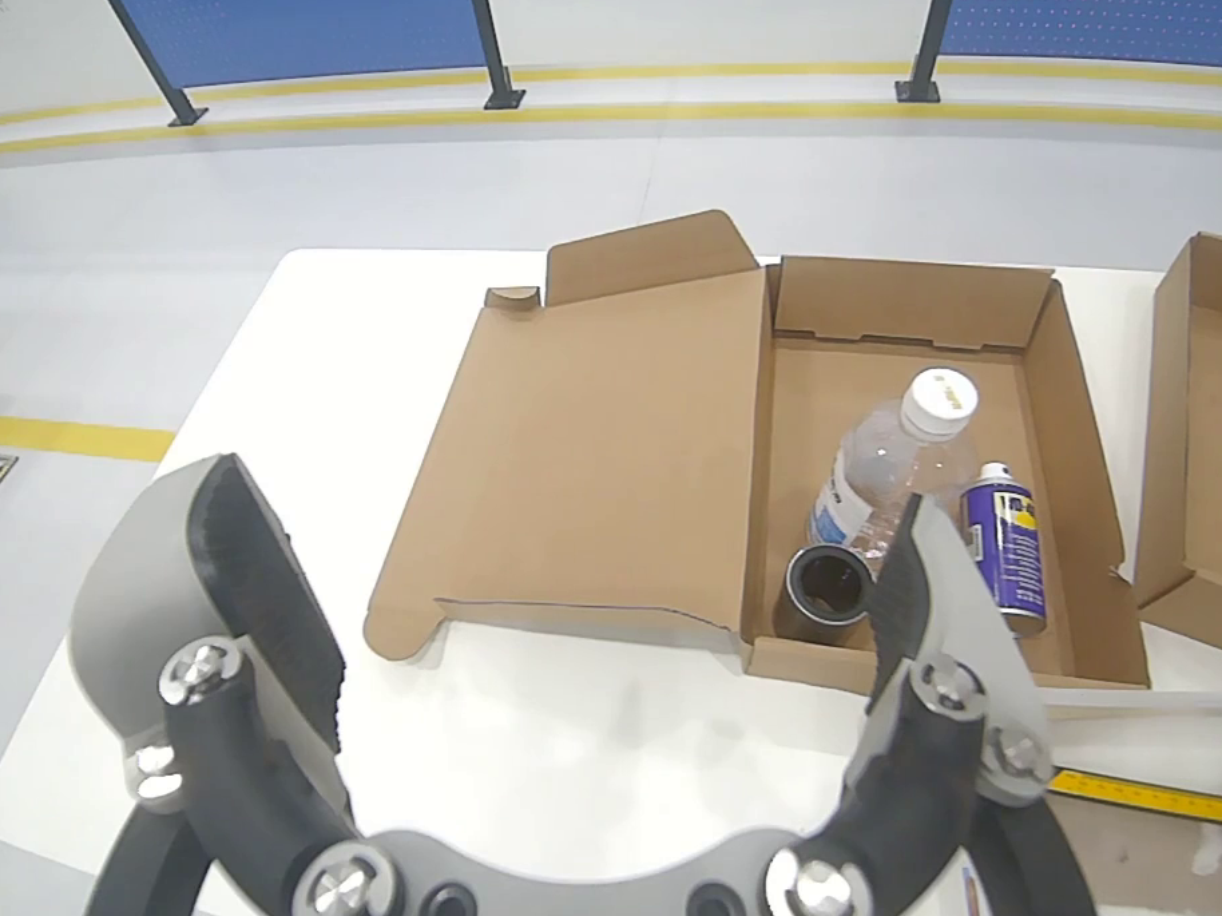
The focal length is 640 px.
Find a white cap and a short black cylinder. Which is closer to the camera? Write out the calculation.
White cap: at (943, 397), depth ≈ 29.2 cm
Short black cylinder: at (824, 598), depth ≈ 37.8 cm
Compare the depths: 29.2 < 37.8
Closer: white cap
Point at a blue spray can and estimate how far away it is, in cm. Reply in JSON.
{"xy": [1002, 524], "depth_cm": 39.9}
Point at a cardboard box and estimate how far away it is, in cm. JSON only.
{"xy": [639, 432], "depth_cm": 47.2}
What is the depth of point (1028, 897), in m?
0.070
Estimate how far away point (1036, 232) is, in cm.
169.0
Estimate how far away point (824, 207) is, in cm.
184.0
